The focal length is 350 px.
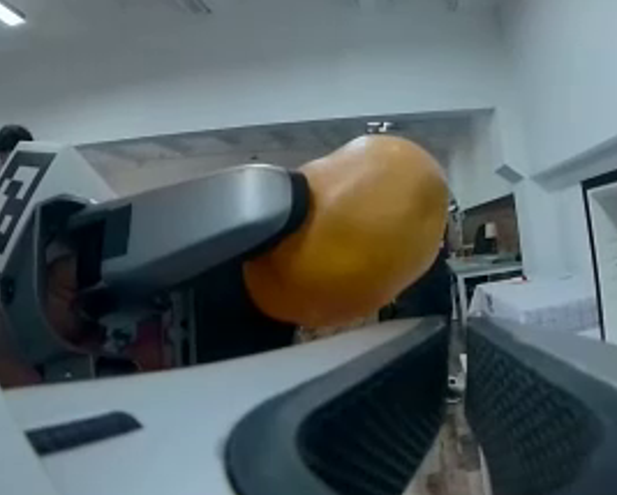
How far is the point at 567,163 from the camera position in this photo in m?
1.549

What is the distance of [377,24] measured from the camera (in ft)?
8.119

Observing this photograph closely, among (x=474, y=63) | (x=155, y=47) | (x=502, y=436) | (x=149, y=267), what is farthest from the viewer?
(x=155, y=47)

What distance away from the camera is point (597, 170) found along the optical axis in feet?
4.514

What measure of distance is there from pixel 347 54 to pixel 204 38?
1.318 meters

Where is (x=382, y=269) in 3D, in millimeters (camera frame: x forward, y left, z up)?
(112, -23, -7)

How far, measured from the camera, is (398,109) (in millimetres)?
2492

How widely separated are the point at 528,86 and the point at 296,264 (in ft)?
8.353

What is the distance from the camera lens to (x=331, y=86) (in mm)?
2614

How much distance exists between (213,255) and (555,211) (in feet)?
8.667

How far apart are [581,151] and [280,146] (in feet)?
12.479

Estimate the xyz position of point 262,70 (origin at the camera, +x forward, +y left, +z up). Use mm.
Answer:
(2749, 451, 1406)

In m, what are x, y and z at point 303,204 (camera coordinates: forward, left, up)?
(0.114, 0.002, 0.013)

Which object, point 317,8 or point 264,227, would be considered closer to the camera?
point 264,227

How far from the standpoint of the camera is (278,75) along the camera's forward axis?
2717mm

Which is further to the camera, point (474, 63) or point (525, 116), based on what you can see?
point (474, 63)

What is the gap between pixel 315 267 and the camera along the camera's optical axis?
0.114 m

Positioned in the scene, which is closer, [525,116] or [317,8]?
[525,116]

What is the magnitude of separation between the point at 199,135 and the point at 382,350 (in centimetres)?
324.7

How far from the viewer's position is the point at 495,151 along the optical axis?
2.371 m

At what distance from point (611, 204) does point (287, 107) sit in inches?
100.43

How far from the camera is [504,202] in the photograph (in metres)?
3.112

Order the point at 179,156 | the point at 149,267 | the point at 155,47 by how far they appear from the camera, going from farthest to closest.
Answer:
the point at 179,156 → the point at 155,47 → the point at 149,267
